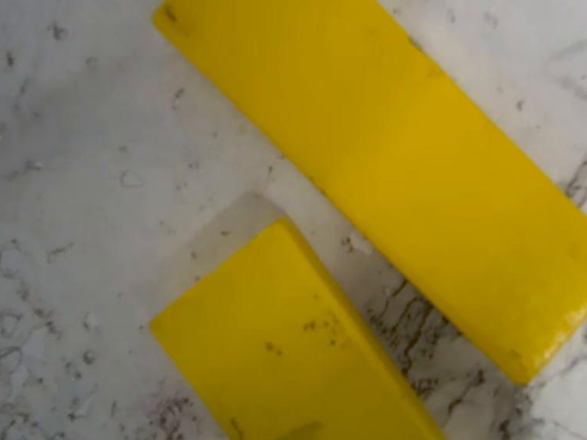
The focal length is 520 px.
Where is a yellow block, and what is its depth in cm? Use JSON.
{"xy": [271, 16], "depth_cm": 9.1}
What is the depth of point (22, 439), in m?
0.109
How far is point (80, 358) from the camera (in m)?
0.108
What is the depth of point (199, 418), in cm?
11.0
